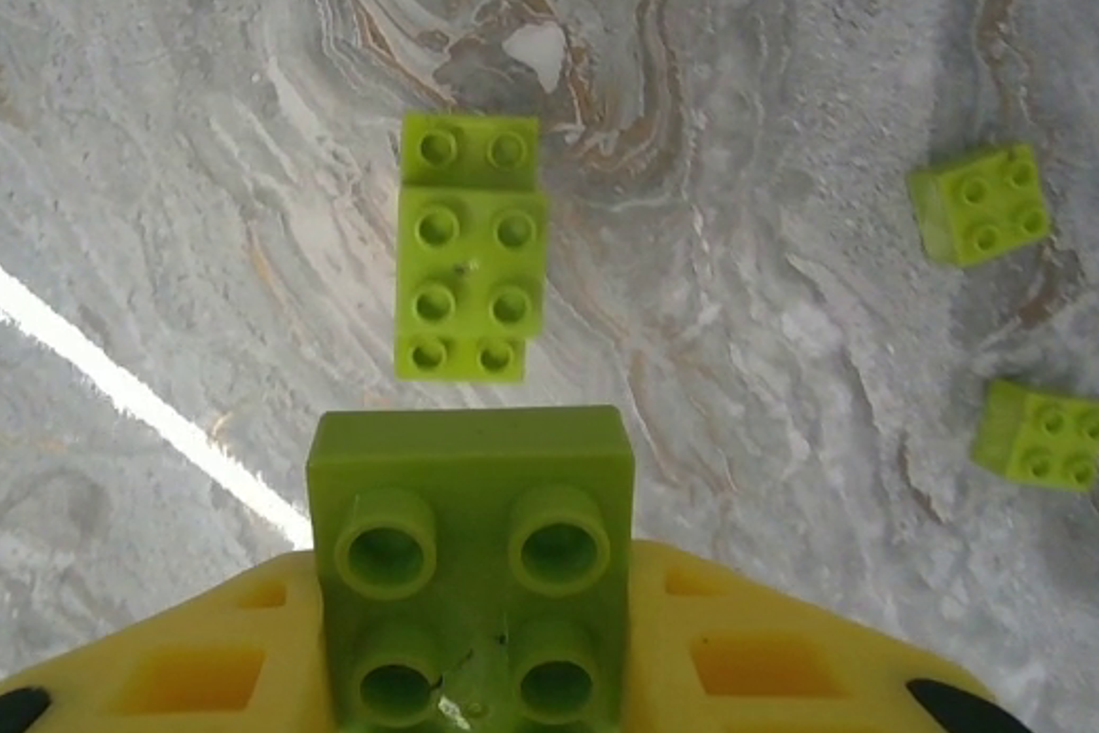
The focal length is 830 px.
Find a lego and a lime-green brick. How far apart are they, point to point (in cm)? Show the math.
Lego: pixel (1038, 437), depth ≈ 27.8 cm
Lime-green brick: pixel (473, 528), depth ≈ 8.1 cm
Gap in the image plane ≈ 19.6 cm
Depth gap = 27.8 − 8.1 = 19.7 cm
Distance = √(gap in the image plane² + depth gap²) = √(19.6² + 19.7²) = 27.8 cm
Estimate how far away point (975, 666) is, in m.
0.314
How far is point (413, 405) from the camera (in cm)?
28.0
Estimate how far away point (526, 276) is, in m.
0.176
